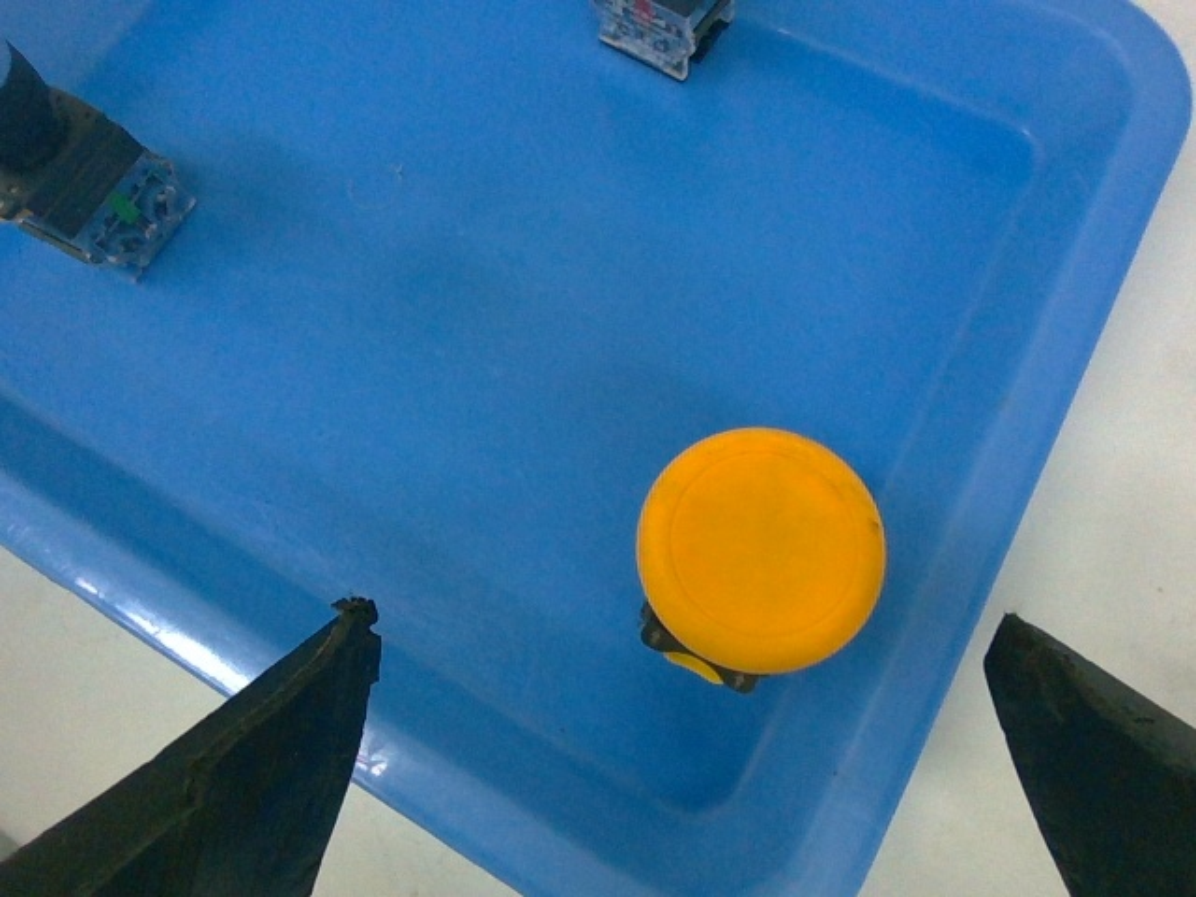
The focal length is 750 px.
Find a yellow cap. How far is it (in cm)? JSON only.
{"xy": [761, 546], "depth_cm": 11.5}
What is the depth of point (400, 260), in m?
0.215
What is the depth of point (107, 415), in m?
0.207
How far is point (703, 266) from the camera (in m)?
0.210
